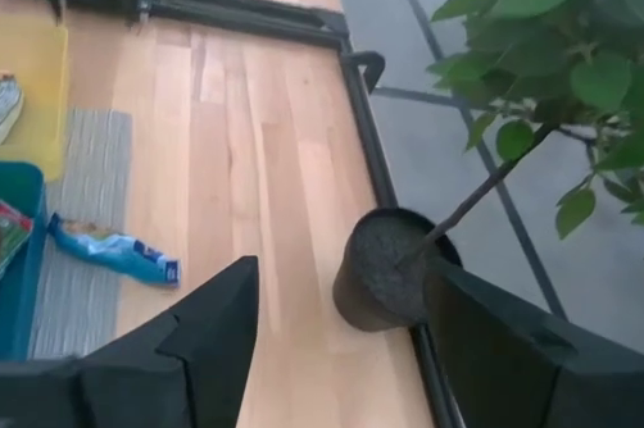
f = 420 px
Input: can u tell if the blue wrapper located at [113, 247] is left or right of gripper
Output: left
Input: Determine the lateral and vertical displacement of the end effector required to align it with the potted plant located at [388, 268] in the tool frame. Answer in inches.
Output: 2.7 inches right and 5.1 inches down
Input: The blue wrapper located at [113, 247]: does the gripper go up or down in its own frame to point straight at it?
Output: down
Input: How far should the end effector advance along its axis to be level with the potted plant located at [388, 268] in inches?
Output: 9.8 inches
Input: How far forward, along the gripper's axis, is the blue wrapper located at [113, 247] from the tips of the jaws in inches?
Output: 9.8 inches
